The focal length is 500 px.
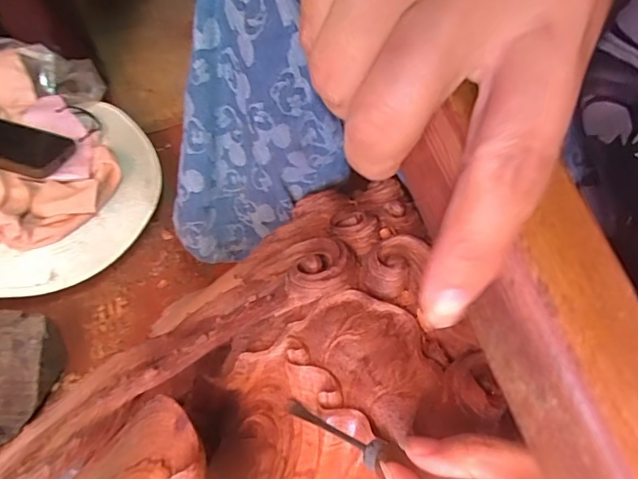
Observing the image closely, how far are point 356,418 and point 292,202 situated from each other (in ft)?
0.677

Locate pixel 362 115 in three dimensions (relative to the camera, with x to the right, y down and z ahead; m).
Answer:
(0.011, -0.032, 0.129)

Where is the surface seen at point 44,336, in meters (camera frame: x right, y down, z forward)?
(-0.276, 0.097, 0.477)

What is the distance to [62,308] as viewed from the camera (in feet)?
1.835

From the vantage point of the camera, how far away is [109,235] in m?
0.544

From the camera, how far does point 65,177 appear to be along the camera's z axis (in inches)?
21.35

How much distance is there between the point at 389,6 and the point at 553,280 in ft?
0.258

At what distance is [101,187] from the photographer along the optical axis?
21.82 inches

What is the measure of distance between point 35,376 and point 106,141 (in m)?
0.298

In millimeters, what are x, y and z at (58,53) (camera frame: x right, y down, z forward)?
(-360, -258, 656)

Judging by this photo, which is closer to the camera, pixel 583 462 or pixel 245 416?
pixel 583 462

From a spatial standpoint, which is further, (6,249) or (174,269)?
(174,269)

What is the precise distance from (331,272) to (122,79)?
0.632m

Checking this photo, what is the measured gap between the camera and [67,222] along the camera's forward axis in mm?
519

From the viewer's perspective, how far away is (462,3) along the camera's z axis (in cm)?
11.3

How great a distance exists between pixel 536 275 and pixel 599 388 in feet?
0.098

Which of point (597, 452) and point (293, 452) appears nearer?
point (597, 452)

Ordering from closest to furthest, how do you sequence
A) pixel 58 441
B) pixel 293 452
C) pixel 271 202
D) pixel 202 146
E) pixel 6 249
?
1. pixel 58 441
2. pixel 293 452
3. pixel 202 146
4. pixel 271 202
5. pixel 6 249

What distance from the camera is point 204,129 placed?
15.59 inches

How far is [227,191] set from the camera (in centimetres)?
45.1

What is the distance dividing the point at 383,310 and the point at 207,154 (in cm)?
19.5

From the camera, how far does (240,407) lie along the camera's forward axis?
0.326 meters

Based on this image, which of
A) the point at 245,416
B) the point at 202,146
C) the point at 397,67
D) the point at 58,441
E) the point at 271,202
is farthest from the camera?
the point at 271,202
